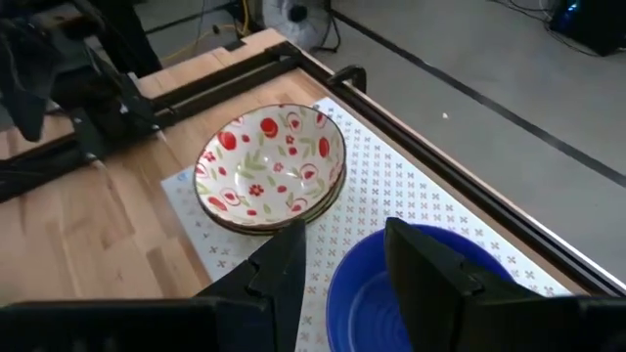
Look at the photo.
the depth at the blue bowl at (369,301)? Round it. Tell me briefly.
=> Its depth is about 0.2 m.
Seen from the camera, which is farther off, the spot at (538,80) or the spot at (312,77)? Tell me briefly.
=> I think the spot at (538,80).
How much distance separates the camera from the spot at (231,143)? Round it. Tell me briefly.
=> The spot at (231,143) sits about 0.3 m away.
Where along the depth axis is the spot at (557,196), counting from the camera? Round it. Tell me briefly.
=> Its depth is about 1.4 m.
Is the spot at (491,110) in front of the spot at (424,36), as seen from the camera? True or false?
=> True.
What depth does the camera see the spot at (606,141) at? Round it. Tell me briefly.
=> Around 1.6 m.
